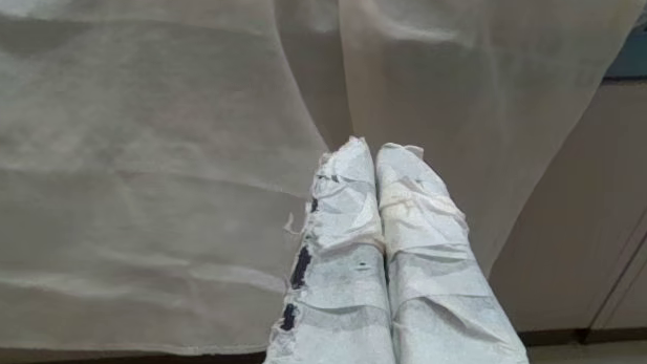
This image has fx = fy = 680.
**Question:** What distance separates the spot at <229, 50> from the camera? Measure in meters. Round it. Number only.
**Answer:** 0.46

**Question:** In terms of distance from the camera, does the spot at <230, 154> exceed the spot at <621, 306>? True or false?
**Answer:** false

**Question:** Looking at this photo, is the spot at <619, 329> or the spot at <27, 5> farther from where the picture was taken?
**Answer:** spot at <619, 329>

**Question:** Say the depth of the spot at <445, 26>. Measure in meters. Round it. Number only.
**Answer:** 0.48

**Question:** If I'm looking through this camera, how far away is the spot at <260, 129>? Measure in meters. Round it. Number only.
**Answer:** 0.49

**Question:** What is the direct line distance between the spot at <230, 154> and the spot at <27, 5>? Measure in meters. Round it. Number only.
**Answer:** 0.16

